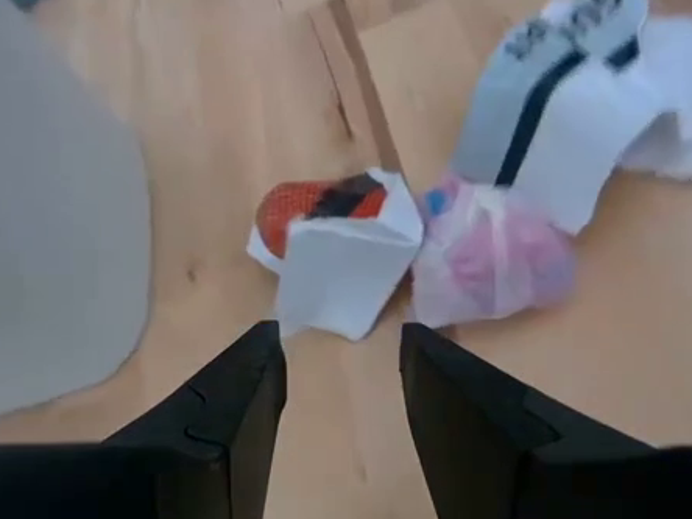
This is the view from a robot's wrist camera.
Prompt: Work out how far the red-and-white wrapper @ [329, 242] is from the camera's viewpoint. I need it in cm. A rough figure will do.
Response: That's 17 centimeters.

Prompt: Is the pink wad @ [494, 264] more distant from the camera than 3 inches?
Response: Yes.

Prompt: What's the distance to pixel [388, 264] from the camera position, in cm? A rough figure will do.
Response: Roughly 17 centimeters from the viewpoint.

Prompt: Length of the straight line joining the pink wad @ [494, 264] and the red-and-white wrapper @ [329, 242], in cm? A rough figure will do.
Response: About 5 centimeters, straight-line.

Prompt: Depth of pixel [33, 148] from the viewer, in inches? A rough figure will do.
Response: Depth: 7 inches.

